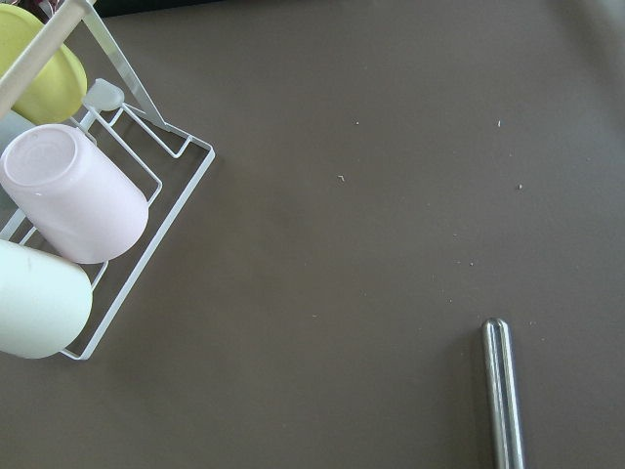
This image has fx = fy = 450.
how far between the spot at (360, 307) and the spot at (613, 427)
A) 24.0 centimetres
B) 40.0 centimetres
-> A)
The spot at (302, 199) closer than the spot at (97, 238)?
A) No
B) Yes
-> A)
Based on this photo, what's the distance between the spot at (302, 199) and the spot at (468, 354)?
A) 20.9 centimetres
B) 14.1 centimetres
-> A)
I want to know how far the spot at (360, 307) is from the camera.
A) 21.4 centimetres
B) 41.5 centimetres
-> B)
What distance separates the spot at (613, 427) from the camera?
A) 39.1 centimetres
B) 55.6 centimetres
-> A)
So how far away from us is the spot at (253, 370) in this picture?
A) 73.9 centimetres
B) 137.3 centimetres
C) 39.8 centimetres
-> C)
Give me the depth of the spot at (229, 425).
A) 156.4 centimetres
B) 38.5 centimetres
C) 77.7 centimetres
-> B)
